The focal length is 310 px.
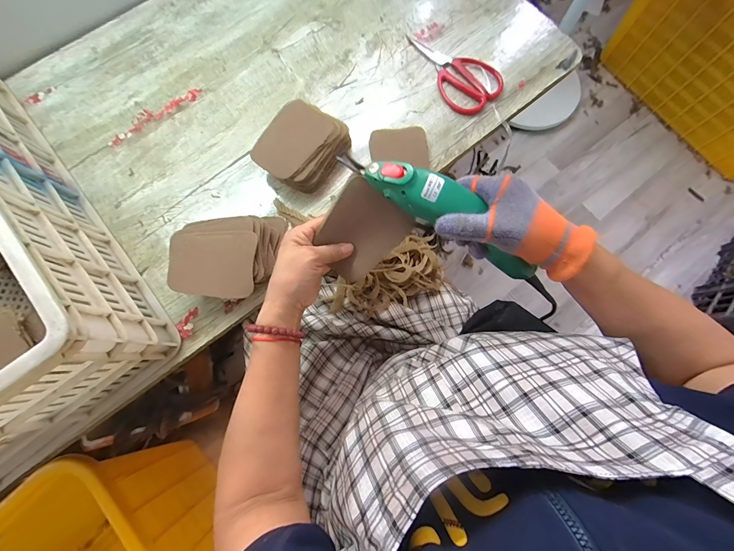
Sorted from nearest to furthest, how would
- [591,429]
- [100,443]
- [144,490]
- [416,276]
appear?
[591,429] → [416,276] → [144,490] → [100,443]

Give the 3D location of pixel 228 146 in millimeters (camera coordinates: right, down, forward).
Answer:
(-228, -211, 514)

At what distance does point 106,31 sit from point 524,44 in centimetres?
75.8

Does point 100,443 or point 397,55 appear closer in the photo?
point 397,55

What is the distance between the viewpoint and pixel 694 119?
1.053 meters

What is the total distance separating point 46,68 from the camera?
1.845 feet

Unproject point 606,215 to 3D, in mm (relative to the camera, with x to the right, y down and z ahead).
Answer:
(798, -199, 1047)

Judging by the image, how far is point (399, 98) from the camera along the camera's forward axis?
1.755ft

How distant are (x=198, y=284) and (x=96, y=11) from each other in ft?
2.077

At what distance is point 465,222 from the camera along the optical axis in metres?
0.287

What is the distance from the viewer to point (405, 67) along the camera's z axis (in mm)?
549

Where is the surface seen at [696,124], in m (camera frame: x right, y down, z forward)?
(1.109, -0.508, 1.054)

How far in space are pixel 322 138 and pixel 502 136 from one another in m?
0.924

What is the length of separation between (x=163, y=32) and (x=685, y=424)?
2.874ft

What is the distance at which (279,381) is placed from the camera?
0.322m

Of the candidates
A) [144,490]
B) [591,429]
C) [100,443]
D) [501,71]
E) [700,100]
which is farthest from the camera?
[700,100]

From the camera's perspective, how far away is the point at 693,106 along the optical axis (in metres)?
1.035

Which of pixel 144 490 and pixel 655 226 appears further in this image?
pixel 655 226

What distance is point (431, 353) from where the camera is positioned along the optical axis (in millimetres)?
339

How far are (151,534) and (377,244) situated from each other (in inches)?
27.71

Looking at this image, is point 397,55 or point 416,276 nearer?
point 416,276

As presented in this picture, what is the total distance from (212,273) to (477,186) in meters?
0.326

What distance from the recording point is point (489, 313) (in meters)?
0.515
